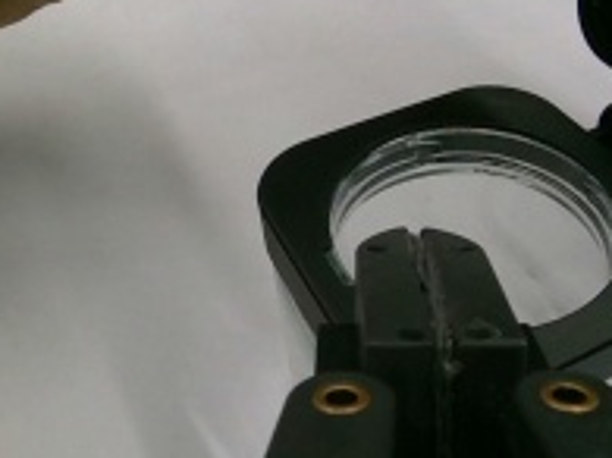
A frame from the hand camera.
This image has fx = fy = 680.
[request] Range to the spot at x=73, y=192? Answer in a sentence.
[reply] Judging by eye, the spot at x=73, y=192 is 26.9 cm from the camera.
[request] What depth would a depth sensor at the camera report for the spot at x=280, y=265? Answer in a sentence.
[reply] Judging by eye, the spot at x=280, y=265 is 13.4 cm from the camera.
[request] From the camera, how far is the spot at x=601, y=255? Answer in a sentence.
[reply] The spot at x=601, y=255 lies at roughly 13.4 cm from the camera.
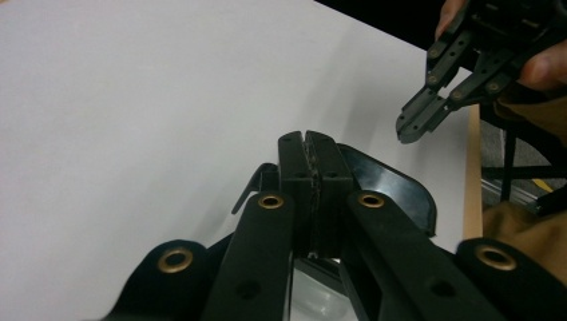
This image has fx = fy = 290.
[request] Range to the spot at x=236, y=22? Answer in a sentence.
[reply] Judging by eye, the spot at x=236, y=22 is 36.9 cm from the camera.
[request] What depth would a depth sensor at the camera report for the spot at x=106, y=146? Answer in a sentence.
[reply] Judging by eye, the spot at x=106, y=146 is 23.1 cm from the camera.
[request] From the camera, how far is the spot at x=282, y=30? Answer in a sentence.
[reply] The spot at x=282, y=30 lies at roughly 38.3 cm from the camera.
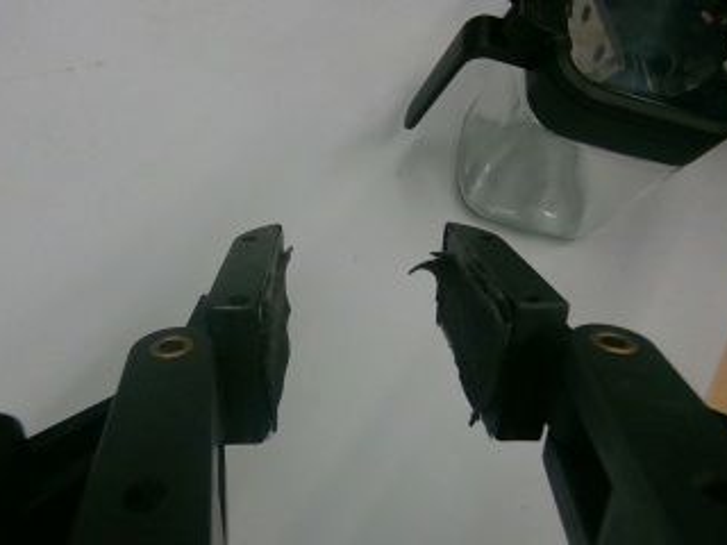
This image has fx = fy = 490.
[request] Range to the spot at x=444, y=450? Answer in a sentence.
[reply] Judging by eye, the spot at x=444, y=450 is 19.8 cm from the camera.
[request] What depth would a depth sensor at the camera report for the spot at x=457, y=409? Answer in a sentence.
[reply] Judging by eye, the spot at x=457, y=409 is 20.7 cm from the camera.
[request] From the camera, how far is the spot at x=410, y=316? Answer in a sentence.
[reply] The spot at x=410, y=316 lies at roughly 21.8 cm from the camera.
